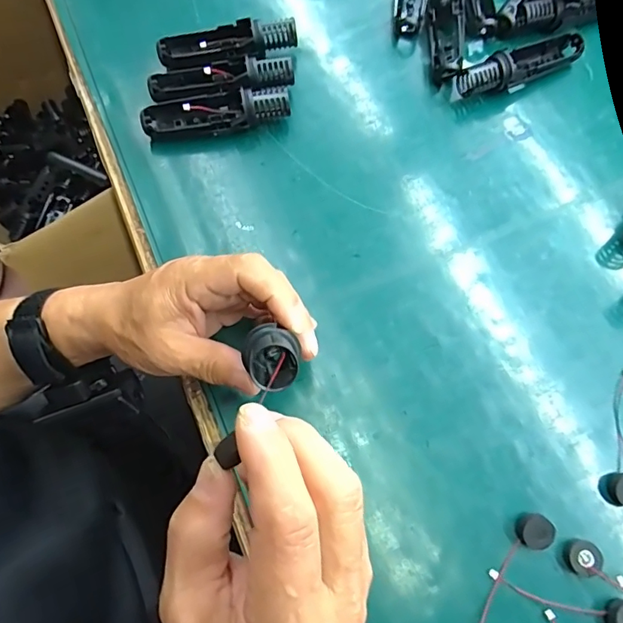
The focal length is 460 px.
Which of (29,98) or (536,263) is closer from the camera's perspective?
(536,263)

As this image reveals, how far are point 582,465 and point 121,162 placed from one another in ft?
1.397

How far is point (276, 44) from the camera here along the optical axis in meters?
0.414

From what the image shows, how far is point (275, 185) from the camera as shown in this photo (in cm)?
38.4

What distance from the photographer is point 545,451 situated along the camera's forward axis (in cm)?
32.0

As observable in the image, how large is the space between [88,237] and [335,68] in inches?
14.05

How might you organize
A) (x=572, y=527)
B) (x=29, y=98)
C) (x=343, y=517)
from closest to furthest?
(x=343, y=517) → (x=572, y=527) → (x=29, y=98)

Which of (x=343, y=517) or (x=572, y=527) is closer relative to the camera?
(x=343, y=517)

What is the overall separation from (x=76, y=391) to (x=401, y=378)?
0.225 m

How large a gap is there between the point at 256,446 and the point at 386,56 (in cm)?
40.1

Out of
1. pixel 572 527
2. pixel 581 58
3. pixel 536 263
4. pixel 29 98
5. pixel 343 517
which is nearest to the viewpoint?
pixel 343 517

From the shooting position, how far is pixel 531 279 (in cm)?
35.9

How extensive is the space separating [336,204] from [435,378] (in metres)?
0.160

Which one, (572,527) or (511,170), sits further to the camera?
(511,170)

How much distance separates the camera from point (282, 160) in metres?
0.393

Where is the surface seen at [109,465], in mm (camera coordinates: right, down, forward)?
(-169, 129, 389)

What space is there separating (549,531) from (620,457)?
78 millimetres

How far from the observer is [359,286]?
359mm

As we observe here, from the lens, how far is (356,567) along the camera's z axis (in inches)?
7.01

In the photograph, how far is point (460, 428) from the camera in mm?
323

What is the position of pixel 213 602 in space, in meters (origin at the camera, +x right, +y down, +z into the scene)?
(-0.038, 0.114, 0.181)

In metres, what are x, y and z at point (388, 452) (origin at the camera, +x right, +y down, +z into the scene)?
(0.053, 0.097, 0.319)

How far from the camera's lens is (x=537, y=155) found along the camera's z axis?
396mm
